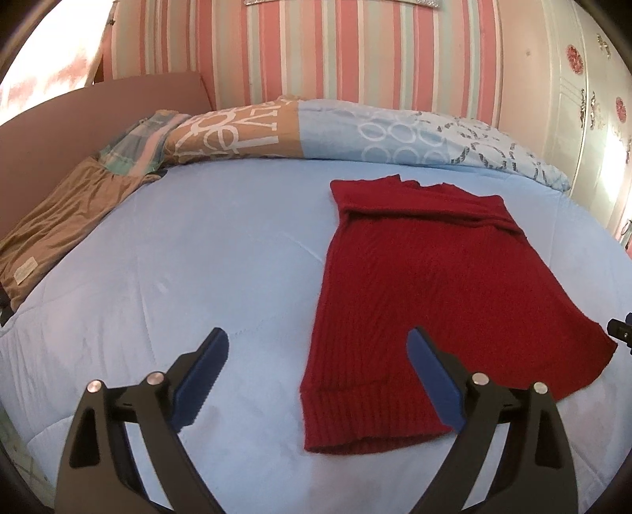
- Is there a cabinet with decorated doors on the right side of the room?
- Yes, a pale cabinet with ornamented doors stands on the right.
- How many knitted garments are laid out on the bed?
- There is one knitted garment on the bed.
- nearer the camera? the dark red knitted sweater at <431, 284> or the point at <271, 76>
- The dark red knitted sweater at <431, 284>.
- Judge whether the light blue bedspread at <197, 256> lies more than 53 cm away from the camera. Write 1 for yes and 0 for no.
- 0
- How far back from the lens is the point at <264, 220>?
- 43.0 cm.
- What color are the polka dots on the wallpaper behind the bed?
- The wallpaper doesn't have polka dots; it has vertical stripes.
